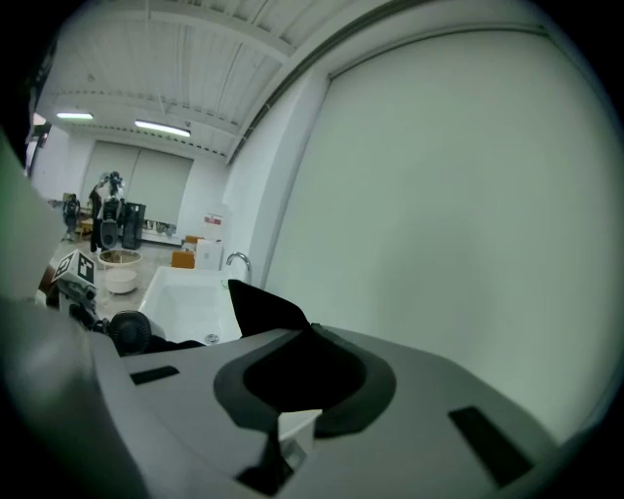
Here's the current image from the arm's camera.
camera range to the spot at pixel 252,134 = 1.91 m.
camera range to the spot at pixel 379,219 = 0.44 m.
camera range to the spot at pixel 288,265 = 0.78 m.
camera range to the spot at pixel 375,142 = 0.47 m.
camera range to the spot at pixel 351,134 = 0.58 m.
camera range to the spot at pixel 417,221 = 0.35 m.
